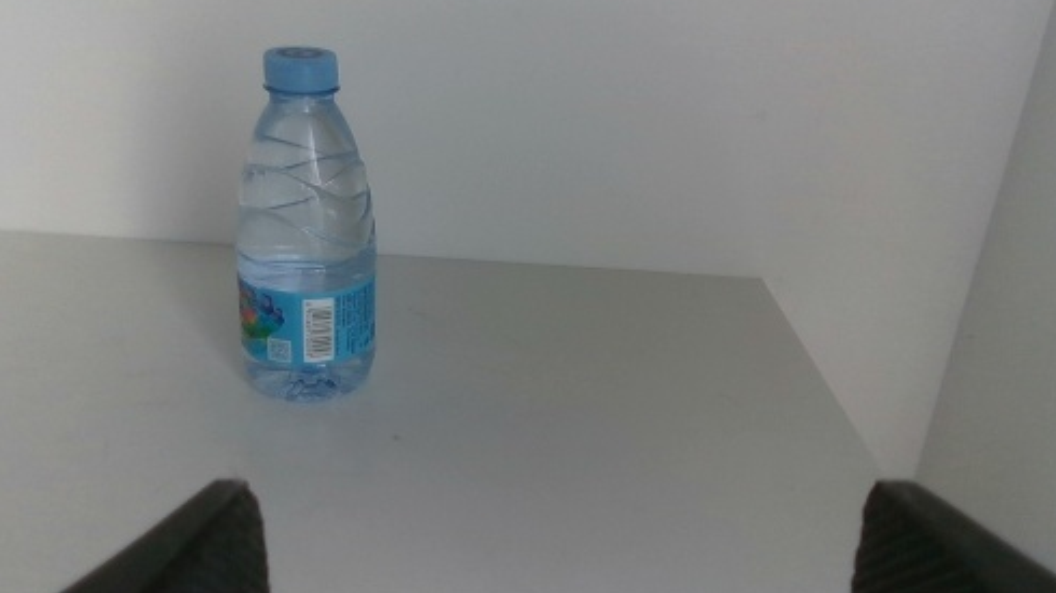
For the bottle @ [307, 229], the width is 6 centimeters.
